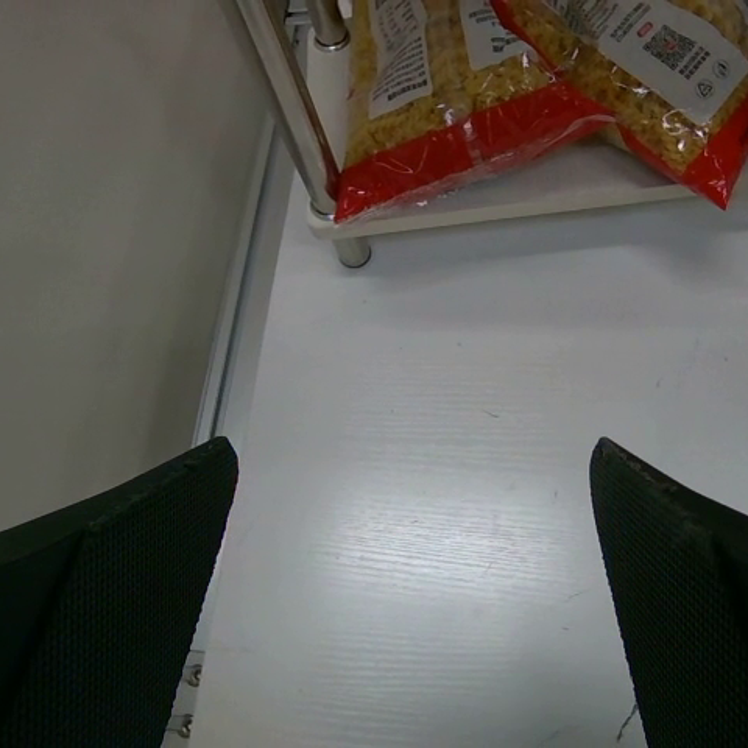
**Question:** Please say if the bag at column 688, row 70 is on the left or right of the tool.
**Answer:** The bag at column 688, row 70 lies to the gripper's right.

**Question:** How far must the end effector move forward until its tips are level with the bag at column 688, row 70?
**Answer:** Counting only the direction the gripper points, the bag at column 688, row 70 is ahead of the jaw tips by 0.276 meters.

